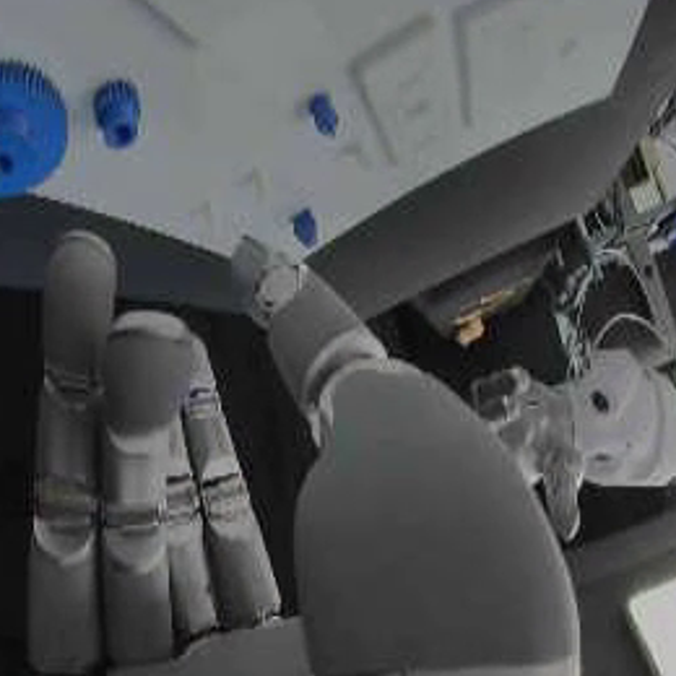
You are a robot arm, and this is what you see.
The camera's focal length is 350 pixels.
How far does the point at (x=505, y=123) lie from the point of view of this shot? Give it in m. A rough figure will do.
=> Depth: 0.28 metres.
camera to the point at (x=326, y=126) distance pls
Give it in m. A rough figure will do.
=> About 0.20 metres.
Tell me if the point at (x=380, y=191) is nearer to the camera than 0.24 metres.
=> No.
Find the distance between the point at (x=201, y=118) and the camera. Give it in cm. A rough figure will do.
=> Roughly 17 centimetres from the viewpoint.
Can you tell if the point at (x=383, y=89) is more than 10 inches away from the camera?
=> No.
